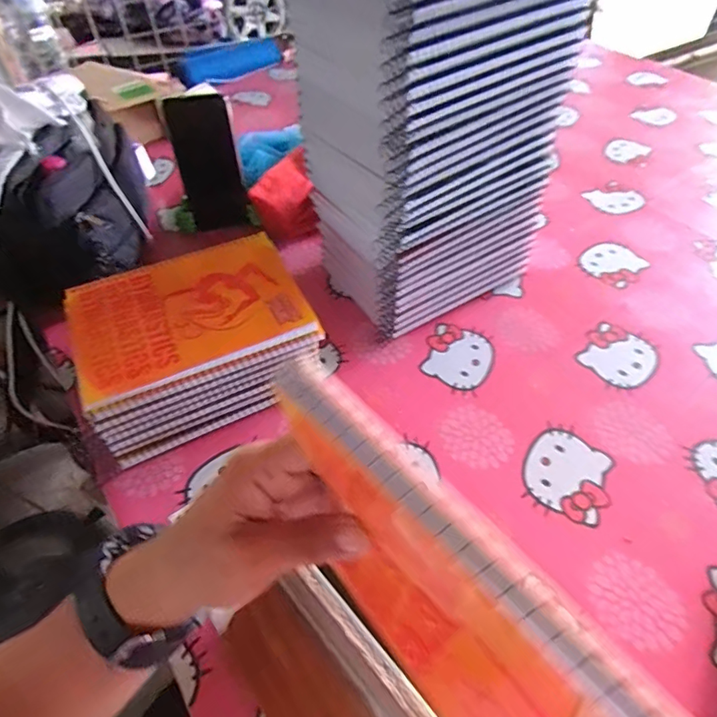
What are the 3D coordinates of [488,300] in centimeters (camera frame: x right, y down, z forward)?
(15.1, -6.7, 57.6)

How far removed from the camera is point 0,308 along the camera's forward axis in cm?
56.6

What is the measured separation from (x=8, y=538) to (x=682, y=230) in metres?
1.62

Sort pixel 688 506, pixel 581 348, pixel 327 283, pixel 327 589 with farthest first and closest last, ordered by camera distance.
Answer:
pixel 327 283 → pixel 581 348 → pixel 688 506 → pixel 327 589

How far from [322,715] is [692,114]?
1053 millimetres

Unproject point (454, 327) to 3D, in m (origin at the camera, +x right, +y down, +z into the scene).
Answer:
(0.107, -0.034, 0.549)

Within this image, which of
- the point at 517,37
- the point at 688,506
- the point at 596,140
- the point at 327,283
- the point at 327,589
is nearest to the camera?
the point at 327,589

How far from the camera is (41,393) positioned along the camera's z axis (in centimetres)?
66.9

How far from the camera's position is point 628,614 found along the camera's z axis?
36.4cm

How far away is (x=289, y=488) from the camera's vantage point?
0.22m

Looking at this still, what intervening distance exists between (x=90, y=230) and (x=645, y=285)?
2.049ft

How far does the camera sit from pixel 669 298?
0.57 m

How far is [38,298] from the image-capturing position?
55.5 centimetres

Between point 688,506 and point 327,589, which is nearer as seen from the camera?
point 327,589

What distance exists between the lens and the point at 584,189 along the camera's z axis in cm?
71.9

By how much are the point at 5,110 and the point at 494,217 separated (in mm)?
484

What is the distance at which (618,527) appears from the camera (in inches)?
15.89

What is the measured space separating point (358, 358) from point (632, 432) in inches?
10.68

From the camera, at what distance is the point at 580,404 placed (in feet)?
1.58

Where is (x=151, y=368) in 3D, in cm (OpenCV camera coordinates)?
(-17.1, 0.8, 40.9)

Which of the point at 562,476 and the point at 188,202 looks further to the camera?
the point at 188,202

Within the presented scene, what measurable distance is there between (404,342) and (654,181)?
1.660 ft

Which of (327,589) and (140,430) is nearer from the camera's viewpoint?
(327,589)
